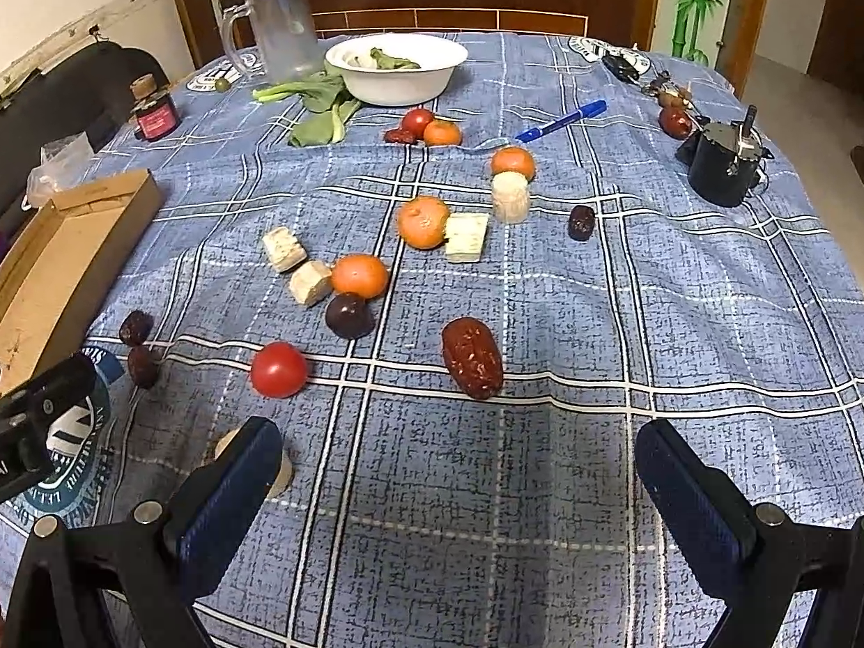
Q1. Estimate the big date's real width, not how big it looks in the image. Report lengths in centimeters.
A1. About 2.8 cm

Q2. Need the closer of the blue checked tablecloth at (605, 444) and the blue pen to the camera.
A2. The blue checked tablecloth

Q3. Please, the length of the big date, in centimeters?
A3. About 4.4 cm

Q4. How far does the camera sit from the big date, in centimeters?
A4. About 20.9 cm

